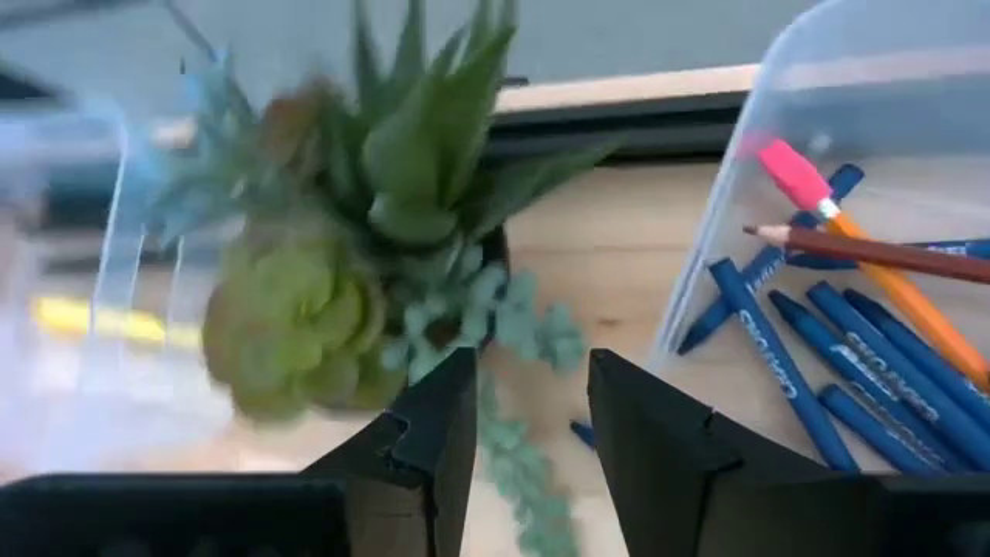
- To push the blue crayon at x=913, y=386 off the nearer of the photo's left and right edges, which side of it do I poke, left or right?
Options: right | left
- left
- To shove the brown pencil at x=837, y=246 toward the middle of the image, which side of it do you press on, left or right?
Options: left | right
- right
- If the slim blue pen at x=882, y=438 were pushed directly toward the centre of the photo, which way would it move in the image, left or right?
Options: left | right
- left
- For a grab at the centre of this view, which way would the grab be too far relative to the blue crayon at x=913, y=386, left or right?
Options: right | left
- left
